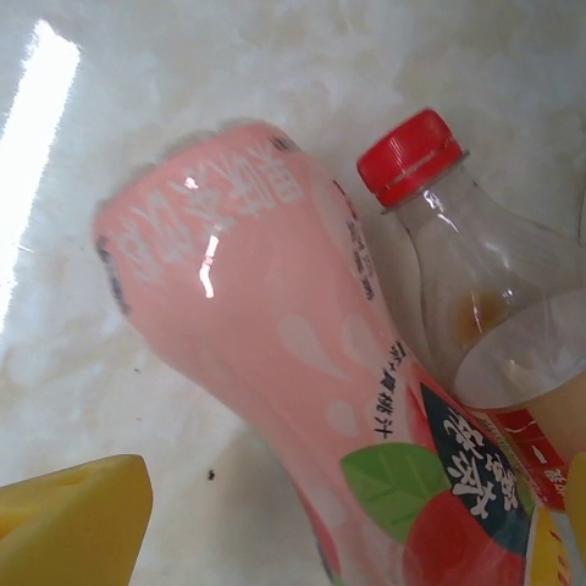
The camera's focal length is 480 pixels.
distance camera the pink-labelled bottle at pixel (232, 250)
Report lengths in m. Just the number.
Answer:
0.106
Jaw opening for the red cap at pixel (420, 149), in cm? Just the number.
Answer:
1.9
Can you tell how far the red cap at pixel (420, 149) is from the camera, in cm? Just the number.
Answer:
13.6
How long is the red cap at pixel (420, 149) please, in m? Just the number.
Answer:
0.028
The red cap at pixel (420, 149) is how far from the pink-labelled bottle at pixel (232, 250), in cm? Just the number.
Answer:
6.3
